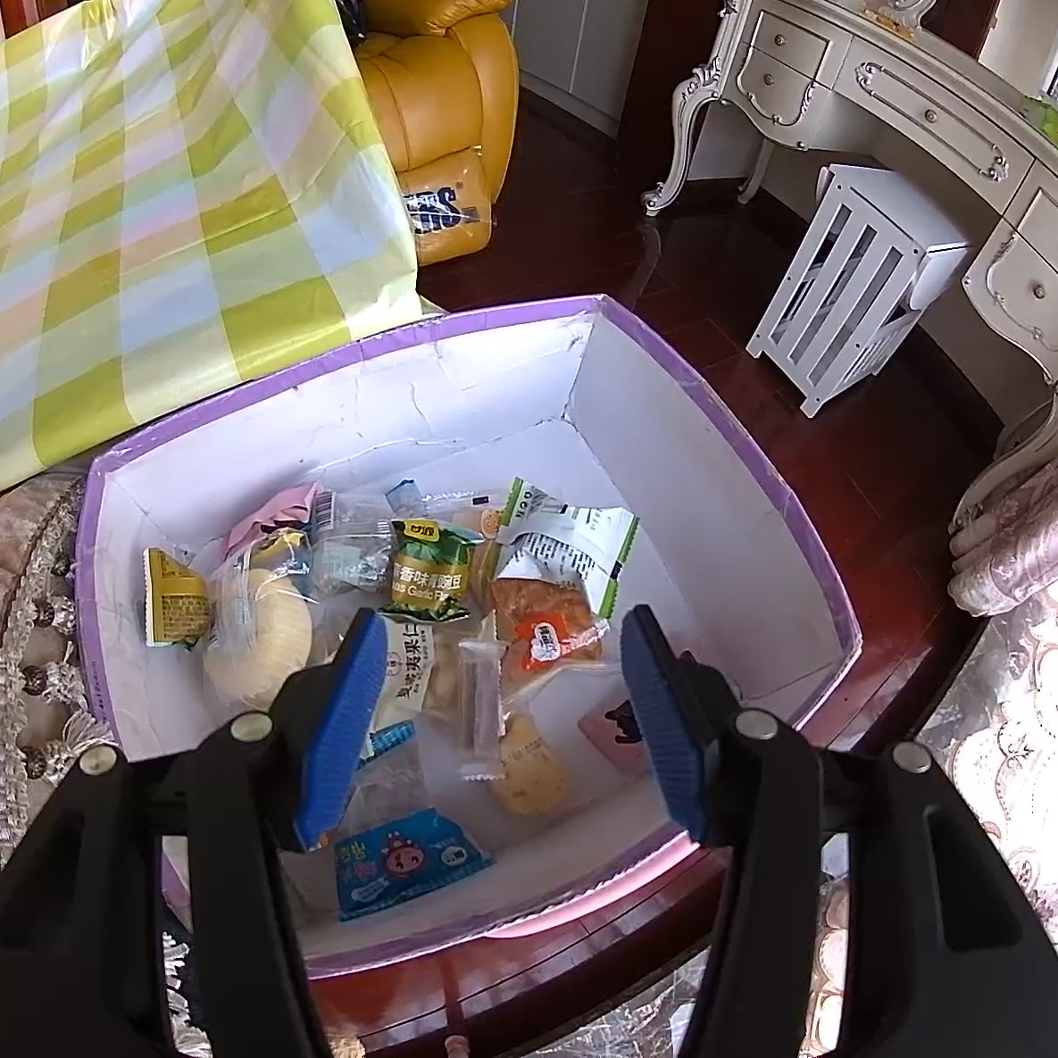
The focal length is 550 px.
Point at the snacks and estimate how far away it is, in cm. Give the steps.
Position in the image: (420, 612)
Opposite edges: (419, 618), (439, 523)
Size in the image = √((439 − 419)² + (618 − 523)²) = 97 px
Real size ≈ 5.1 cm
Depth = focal length × real size / size in the image = 550 × 5.1 / 97 = 28.9 cm
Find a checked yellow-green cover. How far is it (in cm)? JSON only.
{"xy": [89, 255], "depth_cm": 25.7}
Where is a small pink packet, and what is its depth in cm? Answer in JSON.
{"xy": [612, 728], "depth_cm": 27.3}
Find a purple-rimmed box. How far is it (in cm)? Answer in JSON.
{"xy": [732, 470], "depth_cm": 27.1}
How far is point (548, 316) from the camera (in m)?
0.296
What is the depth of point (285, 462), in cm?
30.0
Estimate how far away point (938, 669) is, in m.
0.785
